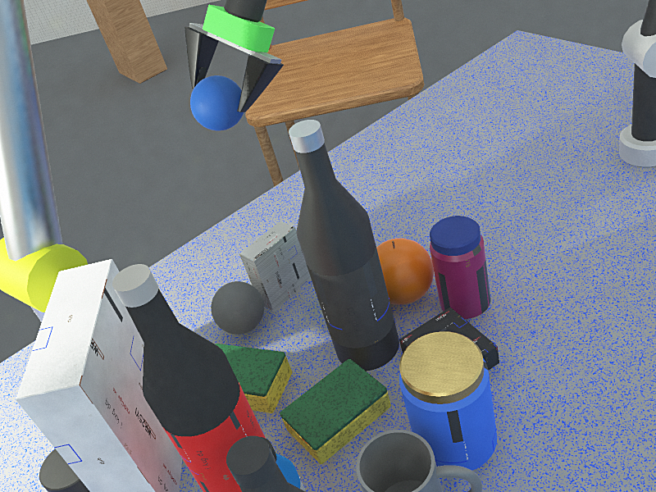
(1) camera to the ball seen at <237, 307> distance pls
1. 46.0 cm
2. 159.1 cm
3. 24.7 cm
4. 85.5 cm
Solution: 4. 85.5 cm
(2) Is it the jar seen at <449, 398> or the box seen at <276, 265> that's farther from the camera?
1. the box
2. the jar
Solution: 1. the box
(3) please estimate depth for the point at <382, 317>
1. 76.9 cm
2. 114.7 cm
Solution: 1. 76.9 cm
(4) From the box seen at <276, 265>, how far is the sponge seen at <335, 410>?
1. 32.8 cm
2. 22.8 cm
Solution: 2. 22.8 cm
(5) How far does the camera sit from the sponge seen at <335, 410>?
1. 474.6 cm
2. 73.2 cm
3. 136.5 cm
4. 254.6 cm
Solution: 2. 73.2 cm
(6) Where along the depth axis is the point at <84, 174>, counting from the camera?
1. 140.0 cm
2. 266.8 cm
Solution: 2. 266.8 cm
